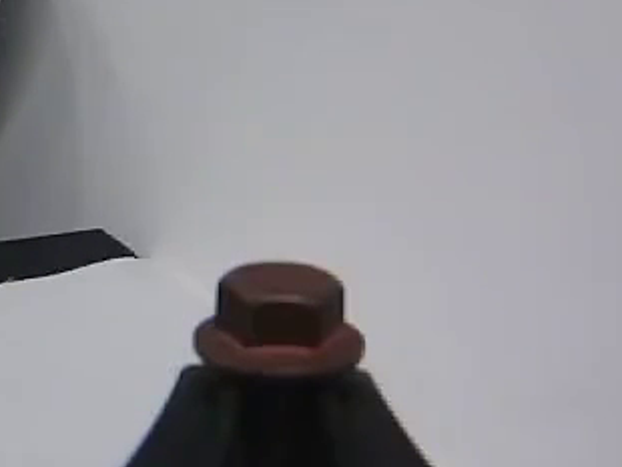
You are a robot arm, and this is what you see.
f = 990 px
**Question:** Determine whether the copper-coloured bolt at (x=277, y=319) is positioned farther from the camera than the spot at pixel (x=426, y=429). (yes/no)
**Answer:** no

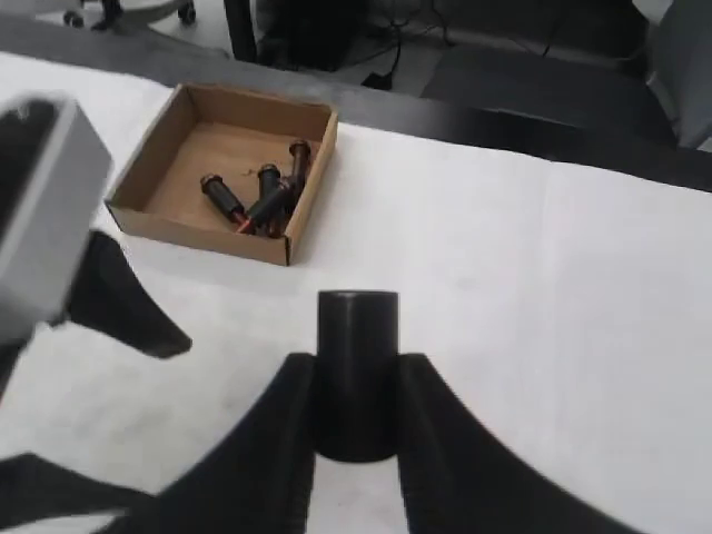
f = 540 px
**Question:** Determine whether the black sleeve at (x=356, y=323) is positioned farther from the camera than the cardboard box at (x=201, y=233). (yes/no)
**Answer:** no

